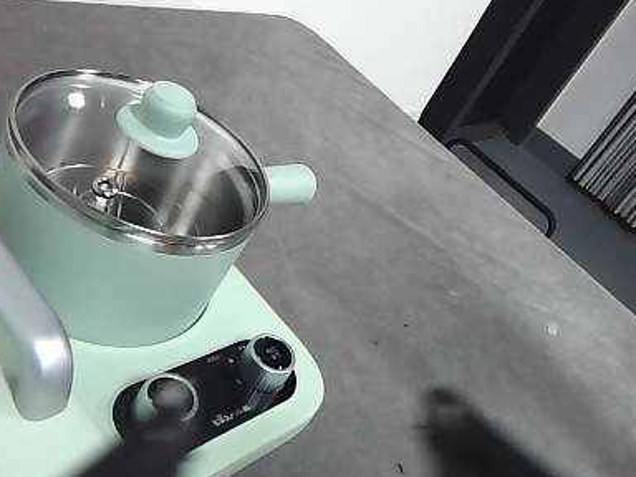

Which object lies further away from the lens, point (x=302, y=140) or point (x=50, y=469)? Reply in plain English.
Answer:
Between point (x=50, y=469) and point (x=302, y=140), the one that lies farther from the camera is point (x=302, y=140).
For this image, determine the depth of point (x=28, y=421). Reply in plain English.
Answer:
Looking through the camera, point (x=28, y=421) is about 34.6 cm away.
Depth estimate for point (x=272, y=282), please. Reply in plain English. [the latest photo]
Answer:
From the lens, point (x=272, y=282) is about 65.6 cm away.
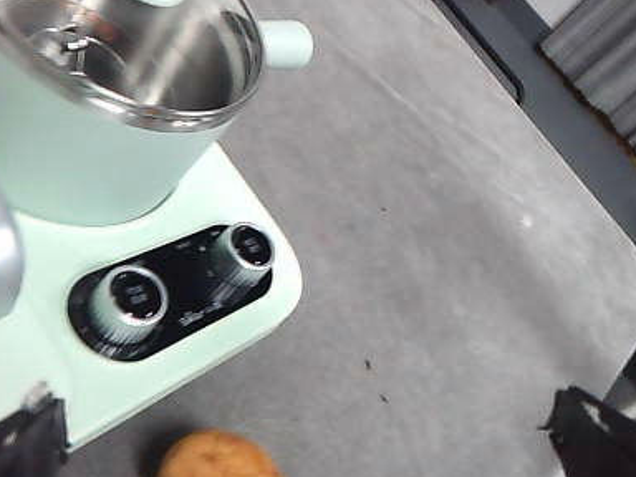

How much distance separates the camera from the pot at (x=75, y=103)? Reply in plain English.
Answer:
From where the picture was taken, the pot at (x=75, y=103) is about 31.7 cm away.
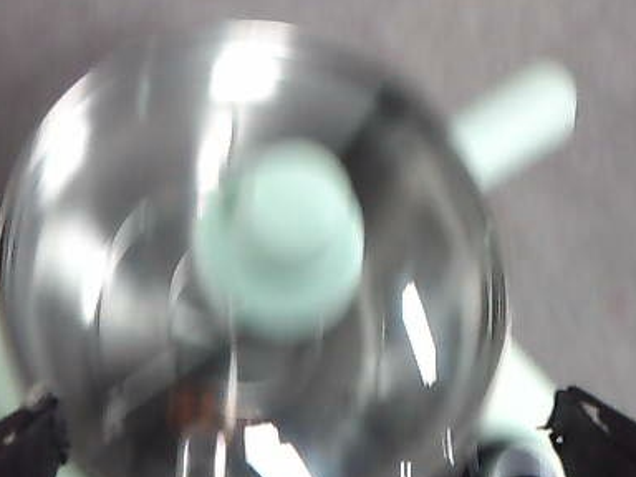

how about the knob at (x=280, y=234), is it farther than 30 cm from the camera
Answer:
no
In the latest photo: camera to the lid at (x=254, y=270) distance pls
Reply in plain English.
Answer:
The camera is separated from the lid at (x=254, y=270) by 20.6 cm.
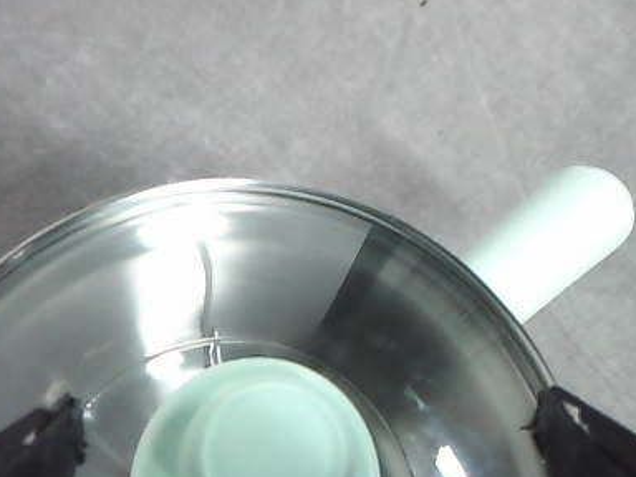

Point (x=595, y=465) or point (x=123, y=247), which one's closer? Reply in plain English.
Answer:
Of point (x=123, y=247) and point (x=595, y=465), nearest the camera position is point (x=595, y=465).
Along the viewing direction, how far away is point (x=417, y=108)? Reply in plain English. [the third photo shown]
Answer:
Looking through the camera, point (x=417, y=108) is about 26.8 cm away.
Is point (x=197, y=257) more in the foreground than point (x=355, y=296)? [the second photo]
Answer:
yes
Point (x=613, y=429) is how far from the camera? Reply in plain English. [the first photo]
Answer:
In camera coordinates, point (x=613, y=429) has a depth of 73.8 cm.
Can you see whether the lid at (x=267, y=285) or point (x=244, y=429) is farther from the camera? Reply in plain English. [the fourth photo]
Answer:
Given the lid at (x=267, y=285) and point (x=244, y=429), the farther one from the lens is the lid at (x=267, y=285).
